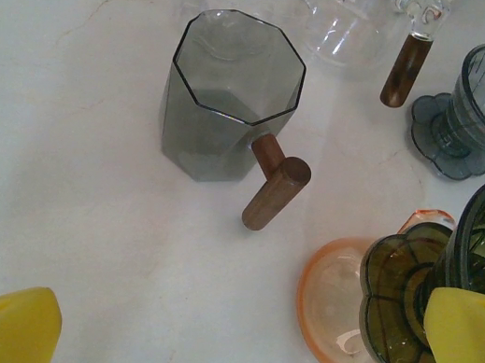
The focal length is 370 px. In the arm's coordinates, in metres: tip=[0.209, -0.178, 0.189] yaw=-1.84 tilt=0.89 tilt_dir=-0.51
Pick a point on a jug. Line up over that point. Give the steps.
Jug: at (237, 72)
Where the gripper would land: (172, 320)
Error right in the picture: about 0.032 m
Error up in the picture: about 0.170 m
Picture right, in the arm's axes = (cos(yaw), sin(yaw)) = (cos(-1.84), sin(-1.84)) = (-0.266, -0.964)
Picture up, in the arm's axes = (-sin(yaw), cos(yaw)) = (0.964, -0.266)
Move = error right * picture right + error up * picture up = 0.032 * (-0.266, -0.964) + 0.170 * (0.964, -0.266) = (0.155, -0.076) m
Goal = tip + move = (0.209, -0.178) + (0.155, -0.076) = (0.364, -0.254) m
Distance to move = sqrt(0.155^2 + (-0.076)^2) = 0.173 m
Lined up before moving (within 0.02 m)? 0.173 >= 0.02, so no
